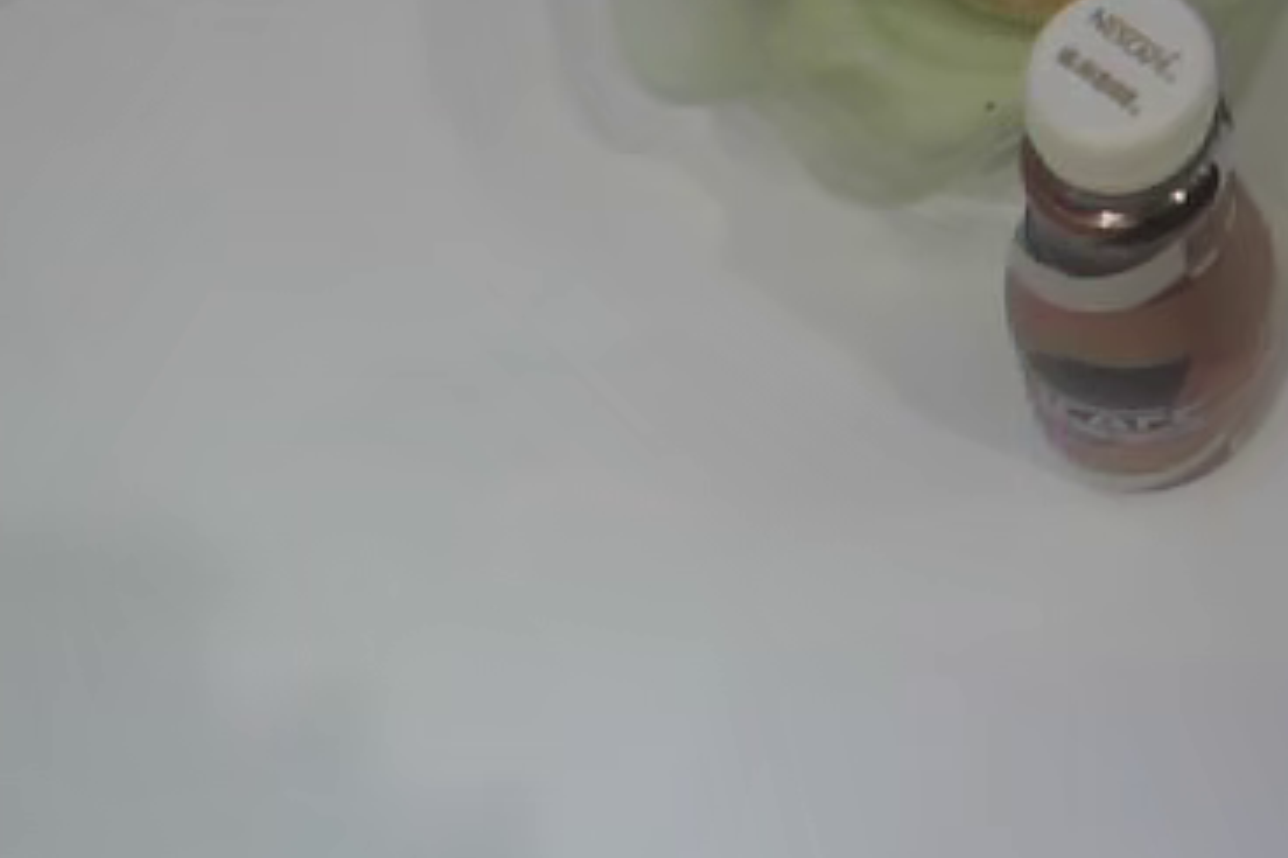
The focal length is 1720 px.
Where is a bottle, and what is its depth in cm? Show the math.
Pixel: (1139, 292)
Edge pixels: (1016, 238), (1268, 238)
Span in pixels = 1268 - 1016 = 252 px
Physical span ≈ 5.2 cm
Distance from the camera = focal length · physical span / span in pixels = 1720 · 5.2 / 252 = 35.5 cm
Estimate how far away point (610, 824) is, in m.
0.461
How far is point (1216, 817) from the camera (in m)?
0.415
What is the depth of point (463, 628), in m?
0.487
